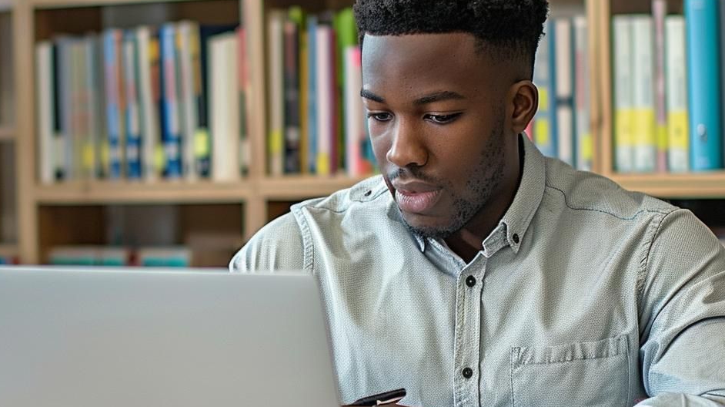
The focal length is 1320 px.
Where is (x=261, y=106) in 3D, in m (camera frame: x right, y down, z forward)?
(-0.21, -0.20, 2.70)

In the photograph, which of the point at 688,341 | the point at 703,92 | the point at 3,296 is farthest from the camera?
the point at 703,92

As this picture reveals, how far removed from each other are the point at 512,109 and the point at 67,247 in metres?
1.71

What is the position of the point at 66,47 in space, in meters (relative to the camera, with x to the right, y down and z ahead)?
(-0.65, -0.34, 2.87)

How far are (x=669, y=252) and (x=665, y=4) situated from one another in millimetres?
1218

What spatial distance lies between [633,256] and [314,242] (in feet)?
1.21

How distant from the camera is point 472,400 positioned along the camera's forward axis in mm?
1451

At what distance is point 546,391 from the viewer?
1448 mm

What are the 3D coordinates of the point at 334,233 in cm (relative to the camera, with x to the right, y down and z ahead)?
(-3, 4, 158)

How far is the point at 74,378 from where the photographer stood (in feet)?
3.34

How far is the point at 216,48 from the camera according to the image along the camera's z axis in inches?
108

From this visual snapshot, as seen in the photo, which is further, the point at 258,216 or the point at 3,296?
the point at 258,216

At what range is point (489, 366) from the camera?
1.45 meters

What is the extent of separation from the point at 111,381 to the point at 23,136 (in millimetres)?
1967

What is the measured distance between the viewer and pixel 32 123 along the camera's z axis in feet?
9.42

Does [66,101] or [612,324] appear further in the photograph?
[66,101]

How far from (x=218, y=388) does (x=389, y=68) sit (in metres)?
0.55

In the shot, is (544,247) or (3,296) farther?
(544,247)

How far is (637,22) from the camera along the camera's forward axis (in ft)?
8.20

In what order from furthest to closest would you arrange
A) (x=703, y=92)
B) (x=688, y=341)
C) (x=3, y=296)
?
1. (x=703, y=92)
2. (x=688, y=341)
3. (x=3, y=296)

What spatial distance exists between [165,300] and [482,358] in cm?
57

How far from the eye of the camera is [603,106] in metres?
2.50

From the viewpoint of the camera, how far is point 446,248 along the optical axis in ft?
4.96
